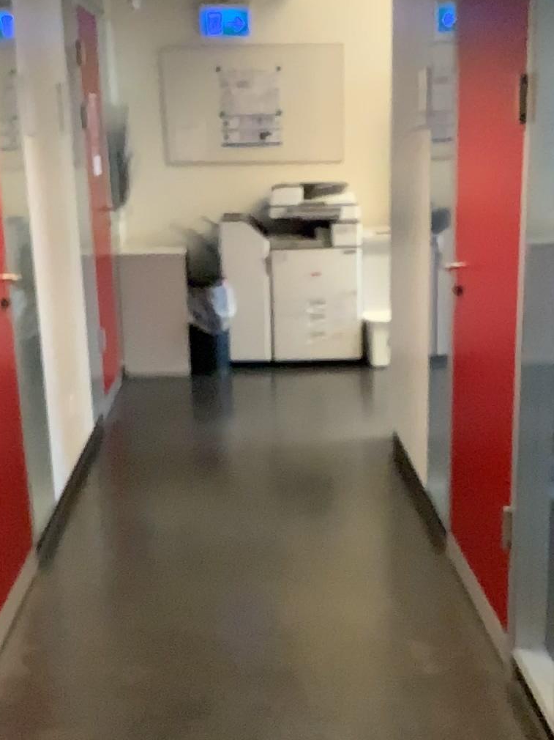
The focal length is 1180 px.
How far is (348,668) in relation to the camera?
3.36m

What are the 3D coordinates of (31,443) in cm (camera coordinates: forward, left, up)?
(415, 86, -26)

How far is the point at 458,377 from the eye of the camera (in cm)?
364

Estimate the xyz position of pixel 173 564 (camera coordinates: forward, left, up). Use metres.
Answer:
(4.20, 0.37, -0.70)

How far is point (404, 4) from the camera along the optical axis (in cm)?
485

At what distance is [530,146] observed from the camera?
3105mm

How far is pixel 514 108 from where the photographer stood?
123 inches

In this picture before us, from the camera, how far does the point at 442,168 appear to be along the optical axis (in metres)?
4.64

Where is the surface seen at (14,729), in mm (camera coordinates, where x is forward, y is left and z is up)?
(3056, 691, -942)

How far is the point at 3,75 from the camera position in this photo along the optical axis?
4.05 m

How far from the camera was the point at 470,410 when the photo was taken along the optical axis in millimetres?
3577

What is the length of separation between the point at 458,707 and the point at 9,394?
173cm

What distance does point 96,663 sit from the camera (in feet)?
11.3
